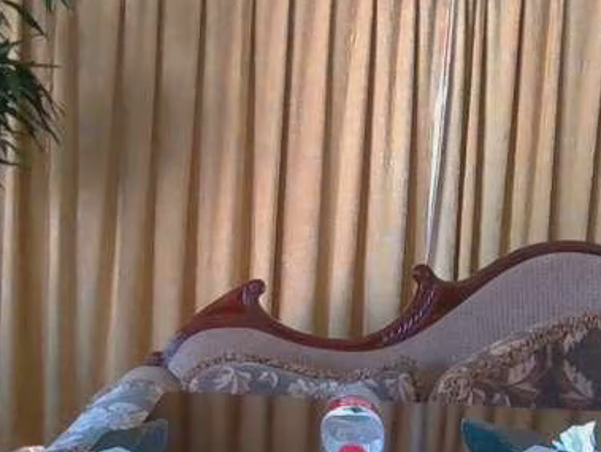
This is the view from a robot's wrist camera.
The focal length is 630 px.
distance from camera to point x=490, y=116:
8.8 ft
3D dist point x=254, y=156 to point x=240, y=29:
1.7 ft
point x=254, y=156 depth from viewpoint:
8.6 ft
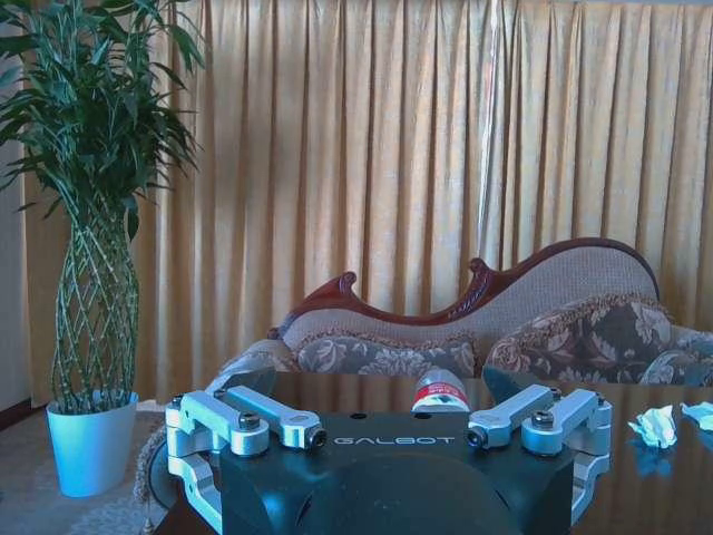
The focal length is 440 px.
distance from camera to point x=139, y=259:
7.9 ft
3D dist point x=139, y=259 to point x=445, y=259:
5.5 ft
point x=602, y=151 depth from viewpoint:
7.9 ft
